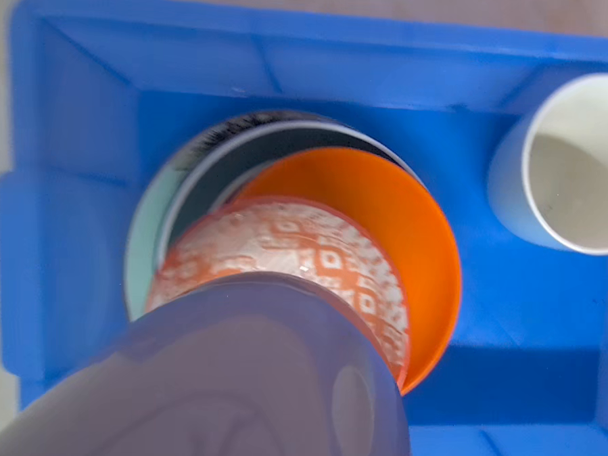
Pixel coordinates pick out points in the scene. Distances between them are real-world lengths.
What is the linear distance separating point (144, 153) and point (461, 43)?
21.9 cm

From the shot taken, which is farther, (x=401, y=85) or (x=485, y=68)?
(x=401, y=85)

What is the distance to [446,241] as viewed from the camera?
0.905 feet

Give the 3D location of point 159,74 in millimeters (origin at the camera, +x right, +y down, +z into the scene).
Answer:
(-83, -85, 311)

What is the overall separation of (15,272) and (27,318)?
0.021 metres

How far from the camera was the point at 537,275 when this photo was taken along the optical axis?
1.028 ft

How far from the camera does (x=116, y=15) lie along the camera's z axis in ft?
0.818

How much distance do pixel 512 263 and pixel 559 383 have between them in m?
0.097

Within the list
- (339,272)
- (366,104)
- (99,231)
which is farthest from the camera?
(366,104)

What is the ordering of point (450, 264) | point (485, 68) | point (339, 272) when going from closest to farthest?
point (339, 272) → point (485, 68) → point (450, 264)

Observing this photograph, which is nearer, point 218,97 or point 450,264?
point 450,264

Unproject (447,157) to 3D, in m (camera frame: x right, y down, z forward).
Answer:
(0.104, -0.047, 0.319)

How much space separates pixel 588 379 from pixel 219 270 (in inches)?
11.50

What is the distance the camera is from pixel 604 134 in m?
0.262

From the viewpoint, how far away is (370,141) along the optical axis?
28.9 centimetres

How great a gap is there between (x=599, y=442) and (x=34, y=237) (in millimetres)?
372

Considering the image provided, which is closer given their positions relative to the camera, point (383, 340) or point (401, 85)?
point (383, 340)

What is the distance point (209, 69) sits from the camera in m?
0.295

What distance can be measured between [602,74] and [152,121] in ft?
0.927

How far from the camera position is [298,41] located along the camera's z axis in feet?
0.803

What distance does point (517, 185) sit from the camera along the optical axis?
24.5cm

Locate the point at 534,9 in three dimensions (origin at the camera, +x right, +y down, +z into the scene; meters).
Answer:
(0.167, -0.147, 0.319)

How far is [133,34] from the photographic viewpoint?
0.863 feet
